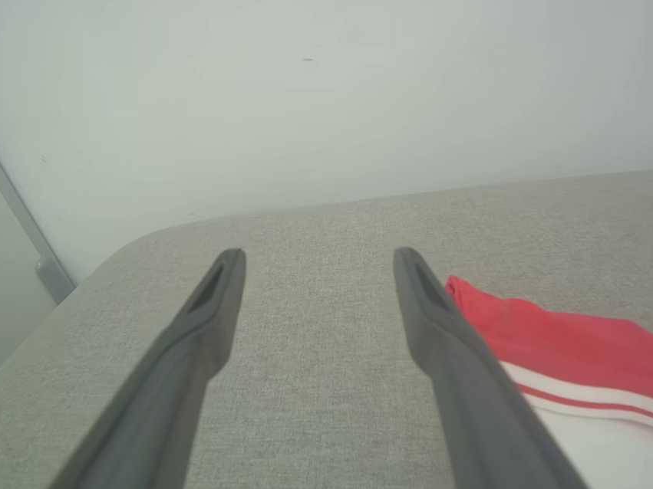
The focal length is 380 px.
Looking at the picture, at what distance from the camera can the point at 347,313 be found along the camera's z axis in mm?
292

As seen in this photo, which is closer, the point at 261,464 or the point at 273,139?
the point at 261,464

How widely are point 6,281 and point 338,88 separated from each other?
71.5 centimetres

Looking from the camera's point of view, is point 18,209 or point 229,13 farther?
point 18,209

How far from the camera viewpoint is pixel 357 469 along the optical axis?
19.9cm

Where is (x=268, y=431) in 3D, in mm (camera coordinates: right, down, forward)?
(-34, 111, 225)

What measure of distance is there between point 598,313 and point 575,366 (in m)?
0.069

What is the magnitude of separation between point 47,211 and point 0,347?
0.270 meters

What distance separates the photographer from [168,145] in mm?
640

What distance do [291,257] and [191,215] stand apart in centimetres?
40.3

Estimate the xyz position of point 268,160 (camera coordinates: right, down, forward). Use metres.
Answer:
(-0.097, -0.143, 0.634)

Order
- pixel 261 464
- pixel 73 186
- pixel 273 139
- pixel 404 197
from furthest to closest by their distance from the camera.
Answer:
1. pixel 73 186
2. pixel 273 139
3. pixel 404 197
4. pixel 261 464

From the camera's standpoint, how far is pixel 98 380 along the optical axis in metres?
0.289

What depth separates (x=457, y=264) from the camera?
0.316 meters

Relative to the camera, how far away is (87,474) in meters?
0.055

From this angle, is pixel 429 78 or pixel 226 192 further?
pixel 226 192

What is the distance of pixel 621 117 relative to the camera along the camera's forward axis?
537 millimetres

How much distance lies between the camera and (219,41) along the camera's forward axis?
542 millimetres

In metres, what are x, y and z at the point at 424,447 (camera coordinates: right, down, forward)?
(0.053, 0.109, 0.201)

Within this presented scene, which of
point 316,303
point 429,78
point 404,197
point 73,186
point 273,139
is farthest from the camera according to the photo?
point 73,186

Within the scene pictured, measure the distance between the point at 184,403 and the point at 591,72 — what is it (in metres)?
0.658

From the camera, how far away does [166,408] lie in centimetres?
6.8

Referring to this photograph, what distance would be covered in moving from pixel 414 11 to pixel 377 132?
172mm
